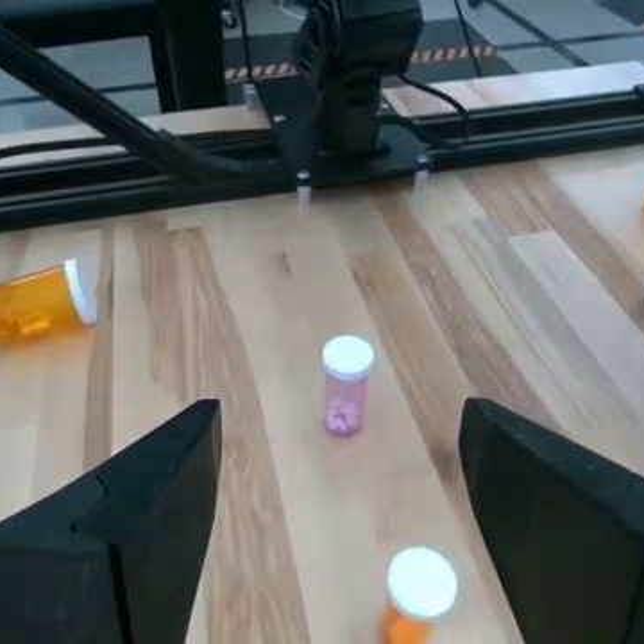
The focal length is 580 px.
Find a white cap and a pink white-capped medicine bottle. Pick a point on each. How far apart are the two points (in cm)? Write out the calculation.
White cap: at (419, 578), depth ≈ 22.1 cm
Pink white-capped medicine bottle: at (347, 351), depth ≈ 30.1 cm
Difference in the image plane ≈ 8.6 cm
Depth difference = 30.1 - 22.1 = 8.0 cm
Distance = sqrt(difference in the image plane^2 + depth difference^2) = sqrt(8.6^2 + 8.0^2) = 11.7 cm
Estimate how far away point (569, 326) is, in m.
0.395
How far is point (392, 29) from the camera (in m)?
0.429
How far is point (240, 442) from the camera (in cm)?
33.7
